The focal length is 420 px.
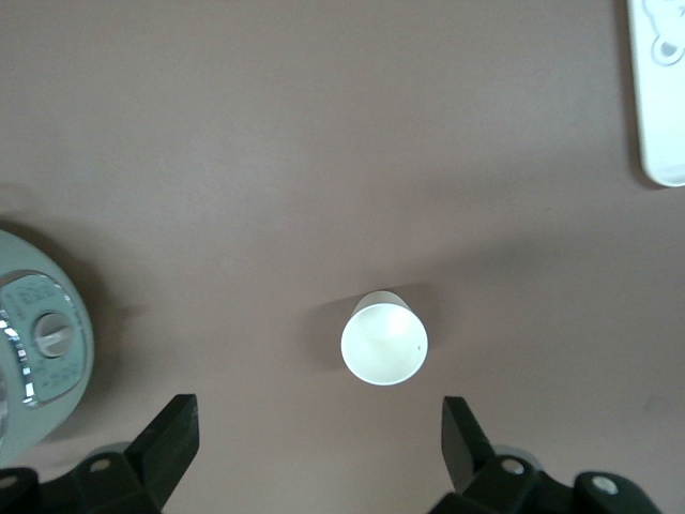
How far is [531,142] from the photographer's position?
0.415 m

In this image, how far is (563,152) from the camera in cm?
41.6

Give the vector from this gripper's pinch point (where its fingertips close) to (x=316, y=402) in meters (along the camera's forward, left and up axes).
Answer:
(0.305, 0.023, -0.097)

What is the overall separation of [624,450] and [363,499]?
309 mm

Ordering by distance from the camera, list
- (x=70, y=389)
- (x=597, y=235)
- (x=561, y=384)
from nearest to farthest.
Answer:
(x=70, y=389) → (x=597, y=235) → (x=561, y=384)

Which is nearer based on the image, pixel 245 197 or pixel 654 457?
pixel 245 197

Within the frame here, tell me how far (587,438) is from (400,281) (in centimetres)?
28.8

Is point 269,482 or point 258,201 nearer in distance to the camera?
point 258,201

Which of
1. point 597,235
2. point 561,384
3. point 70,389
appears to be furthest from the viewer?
point 561,384

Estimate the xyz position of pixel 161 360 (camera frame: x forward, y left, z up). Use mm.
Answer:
(462, 207, -110)

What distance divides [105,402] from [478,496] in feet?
1.641

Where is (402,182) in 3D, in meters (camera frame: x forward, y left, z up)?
(0.423, -0.058, 0.081)

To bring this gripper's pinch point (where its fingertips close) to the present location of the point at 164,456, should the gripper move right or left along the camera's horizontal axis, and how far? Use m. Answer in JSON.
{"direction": "left", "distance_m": 0.044}

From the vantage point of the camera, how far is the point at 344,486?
0.489m

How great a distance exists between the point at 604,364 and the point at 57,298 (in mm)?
568

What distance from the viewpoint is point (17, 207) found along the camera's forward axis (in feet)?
1.414

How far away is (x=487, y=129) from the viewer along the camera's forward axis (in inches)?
16.25

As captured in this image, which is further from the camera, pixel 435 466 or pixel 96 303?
pixel 435 466

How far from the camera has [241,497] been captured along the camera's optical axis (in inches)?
19.42

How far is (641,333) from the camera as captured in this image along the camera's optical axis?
451 mm

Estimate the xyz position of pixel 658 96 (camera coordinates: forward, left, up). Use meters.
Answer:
(0.402, -0.306, 0.161)

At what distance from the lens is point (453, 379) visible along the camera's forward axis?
0.462 metres

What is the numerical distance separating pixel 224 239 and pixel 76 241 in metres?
0.159

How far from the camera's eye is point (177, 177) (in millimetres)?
424

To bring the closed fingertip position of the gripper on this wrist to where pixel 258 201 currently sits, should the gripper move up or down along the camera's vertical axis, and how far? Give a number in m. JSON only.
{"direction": "up", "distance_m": 0.124}

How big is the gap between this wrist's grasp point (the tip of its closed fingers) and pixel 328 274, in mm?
282

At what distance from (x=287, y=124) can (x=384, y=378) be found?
10.28 inches
